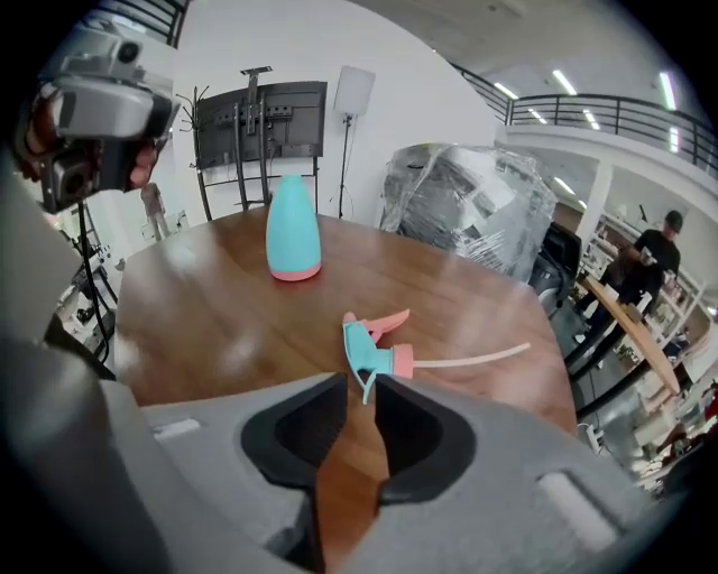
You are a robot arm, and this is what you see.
Do you see a bottle anywhere? Write 1 for yes and 0 for no.
1
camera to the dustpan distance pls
I can't spot any dustpan.
does the point at <369, 184> exceed 70 cm in distance from the camera
Write 1 for yes and 0 for no.
1
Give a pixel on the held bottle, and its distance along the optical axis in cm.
I don't see any held bottle in this image.
Quick one: depth of the point at <378, 212>?
160.8 cm
